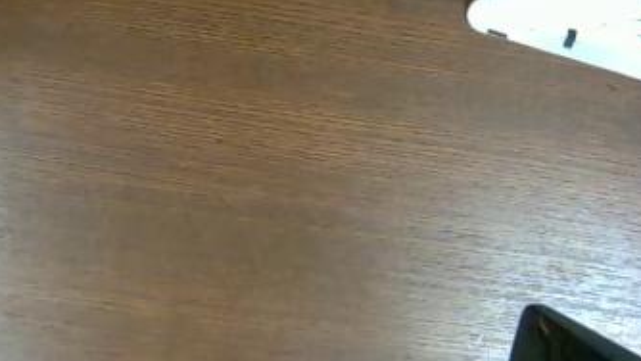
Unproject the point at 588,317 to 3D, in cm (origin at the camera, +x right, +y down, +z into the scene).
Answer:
(12.3, 6.3, 32.4)

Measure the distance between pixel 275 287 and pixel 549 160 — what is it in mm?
136

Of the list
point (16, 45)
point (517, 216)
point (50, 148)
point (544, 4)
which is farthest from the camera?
point (517, 216)

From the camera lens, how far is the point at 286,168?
283mm

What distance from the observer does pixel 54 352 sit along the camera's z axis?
315 mm

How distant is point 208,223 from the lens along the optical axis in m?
0.29

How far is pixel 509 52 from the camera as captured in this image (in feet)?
0.88

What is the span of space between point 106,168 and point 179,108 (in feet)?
0.15

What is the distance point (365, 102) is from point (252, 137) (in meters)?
0.05

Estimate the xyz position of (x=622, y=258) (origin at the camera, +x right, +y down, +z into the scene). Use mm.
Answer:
(134, 34, 312)

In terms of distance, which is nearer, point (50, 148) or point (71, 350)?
point (50, 148)

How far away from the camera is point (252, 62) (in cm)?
26.2

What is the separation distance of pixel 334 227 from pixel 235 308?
6.5 cm

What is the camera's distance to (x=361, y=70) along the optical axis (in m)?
0.27

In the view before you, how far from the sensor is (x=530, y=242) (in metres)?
0.31

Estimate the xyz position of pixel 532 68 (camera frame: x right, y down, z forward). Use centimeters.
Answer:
(8.6, -4.7, 27.3)

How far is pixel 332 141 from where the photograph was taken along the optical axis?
27.9 cm

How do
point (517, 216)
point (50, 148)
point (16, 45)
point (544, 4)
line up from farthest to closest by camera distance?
point (517, 216)
point (50, 148)
point (16, 45)
point (544, 4)

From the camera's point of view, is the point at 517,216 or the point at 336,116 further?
the point at 517,216

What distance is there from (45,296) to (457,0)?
0.779ft

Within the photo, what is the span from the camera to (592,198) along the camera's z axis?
29.9cm

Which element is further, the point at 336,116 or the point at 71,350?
the point at 71,350

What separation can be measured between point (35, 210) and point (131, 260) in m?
0.05
